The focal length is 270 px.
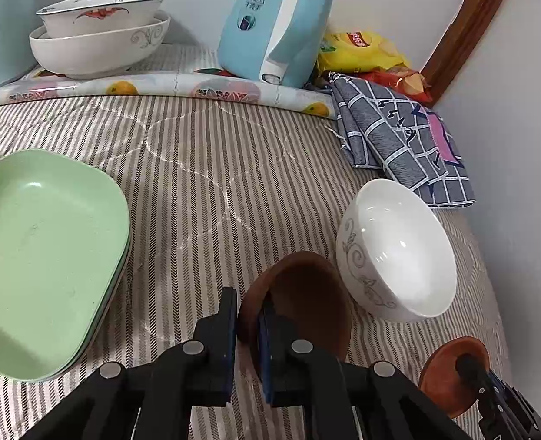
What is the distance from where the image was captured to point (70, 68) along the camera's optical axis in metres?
0.202

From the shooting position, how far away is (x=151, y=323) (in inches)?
5.92

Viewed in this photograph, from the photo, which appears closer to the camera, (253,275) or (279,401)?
(279,401)

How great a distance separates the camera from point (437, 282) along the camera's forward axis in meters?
0.200

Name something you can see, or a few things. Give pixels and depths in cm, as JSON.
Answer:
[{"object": "blue kettle", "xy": [275, 21], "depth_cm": 26.3}, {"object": "white bowl", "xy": [401, 251], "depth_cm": 23.5}, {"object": "dark brown small bowl", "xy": [306, 299], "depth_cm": 13.6}, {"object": "striped tablecloth", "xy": [206, 169], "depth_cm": 23.5}]

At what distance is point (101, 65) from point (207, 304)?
10.95 inches

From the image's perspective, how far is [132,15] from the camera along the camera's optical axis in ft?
0.676

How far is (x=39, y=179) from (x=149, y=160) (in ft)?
0.330

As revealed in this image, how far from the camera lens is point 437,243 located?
0.715 ft

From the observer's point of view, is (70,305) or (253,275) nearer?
(70,305)

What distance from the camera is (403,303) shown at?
153 mm

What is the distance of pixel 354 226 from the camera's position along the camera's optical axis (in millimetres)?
179

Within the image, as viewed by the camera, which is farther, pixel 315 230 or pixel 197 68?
pixel 197 68

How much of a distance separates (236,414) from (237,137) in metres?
0.251

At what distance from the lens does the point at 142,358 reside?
0.443 feet

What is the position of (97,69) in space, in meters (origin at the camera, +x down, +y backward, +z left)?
(-0.175, -0.221, 0.190)

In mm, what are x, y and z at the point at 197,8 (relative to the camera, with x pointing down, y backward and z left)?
(-356, -330, 111)

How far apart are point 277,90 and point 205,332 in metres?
0.298
